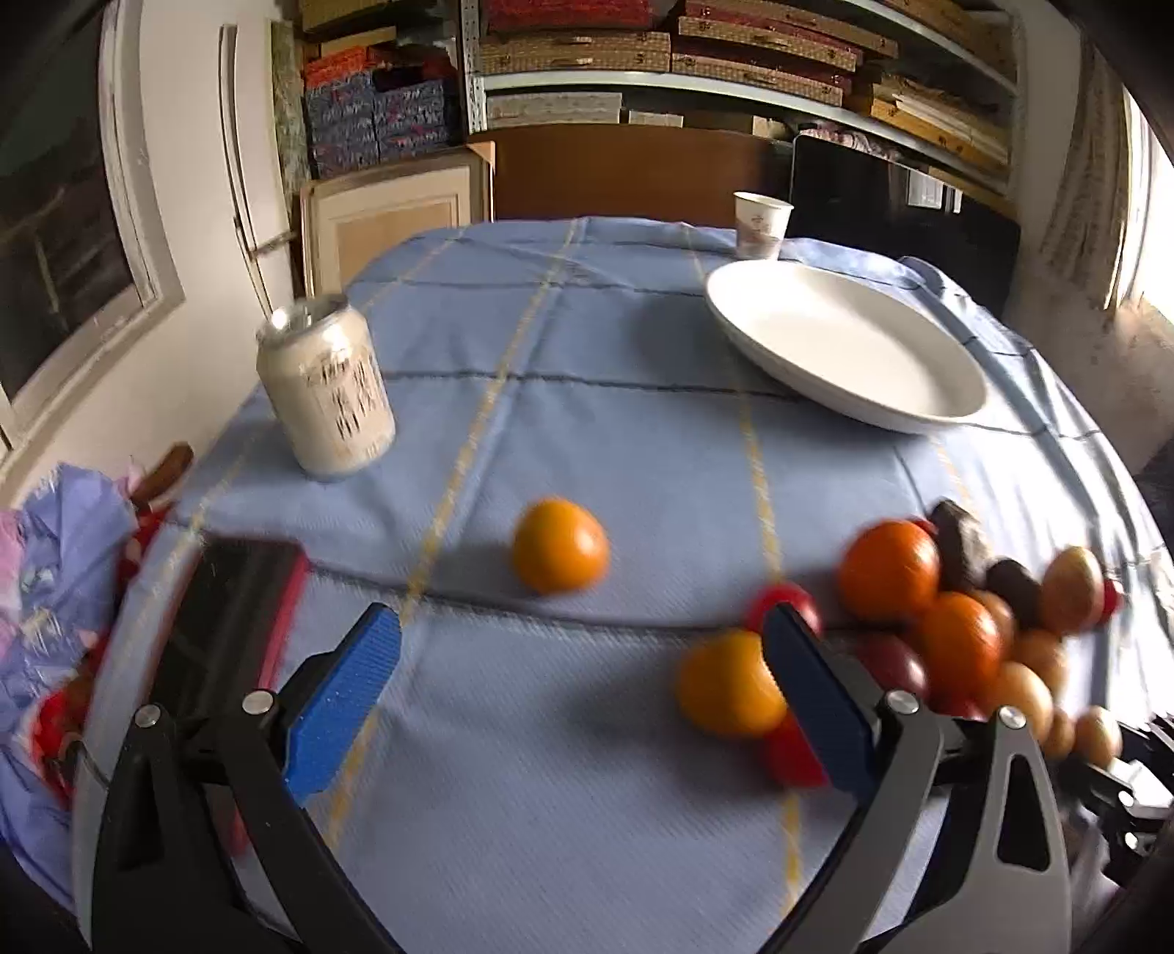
Give your best guess for how wide the small orange fruit is. Answer in cm. Number only.
4.0

Camera-to-white drink can range in cm? Number only.
19.2

Can you tell how far the red case is from the camera in cm? Number only.
15.8

How far apart are the white drink can at (327, 386) and the red case at (235, 624) in real space, point to point in cm? Number only.
12.4

